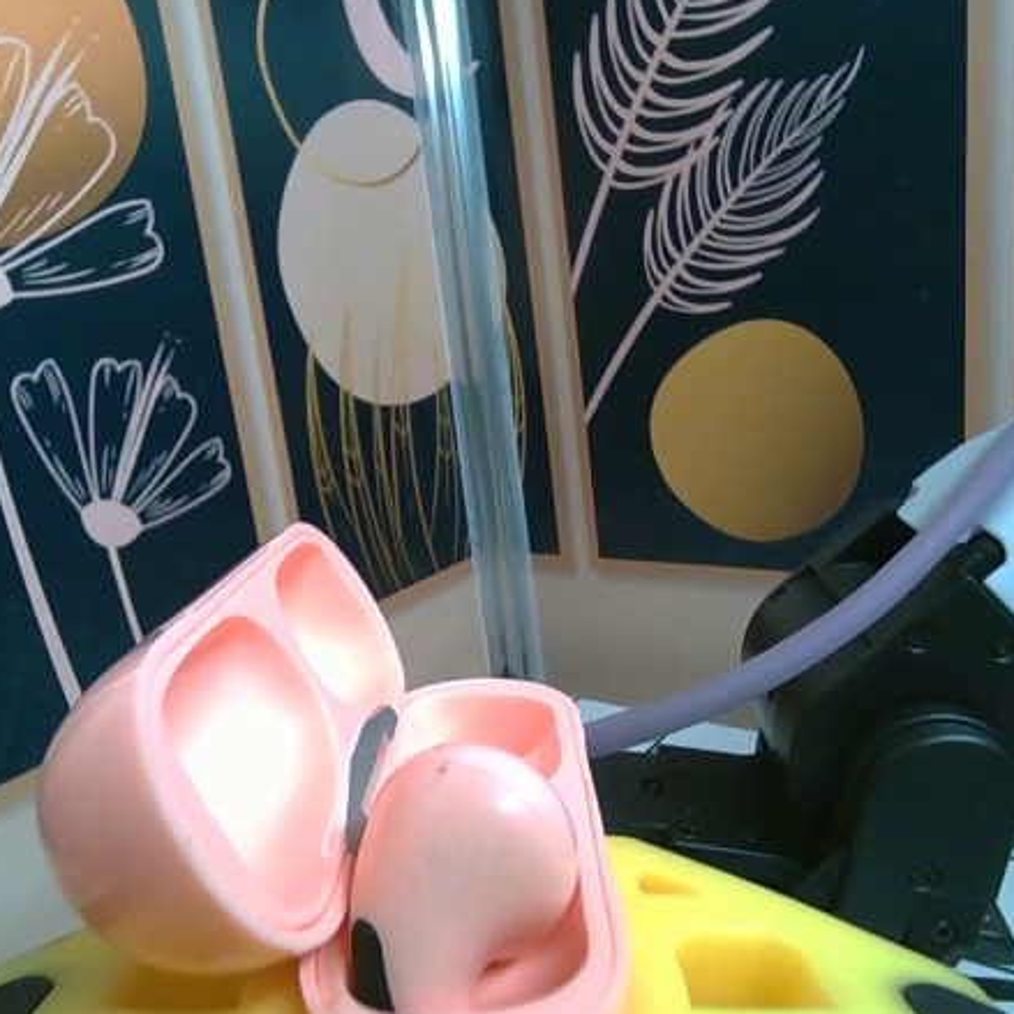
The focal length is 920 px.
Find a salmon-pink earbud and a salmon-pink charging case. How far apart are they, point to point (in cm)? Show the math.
Salmon-pink earbud: pixel (465, 860), depth ≈ 6.2 cm
Salmon-pink charging case: pixel (195, 772), depth ≈ 6.3 cm
Offset in the image plane ≈ 2.0 cm
Depth offset = 6.3 - 6.2 = 0.1 cm
Distance = √(offset in the image plane² + depth offset²) = √(2.0² + 0.1²) = 2.0 cm
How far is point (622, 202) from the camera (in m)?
0.748
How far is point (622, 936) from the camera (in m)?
0.062
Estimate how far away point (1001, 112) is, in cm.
57.7
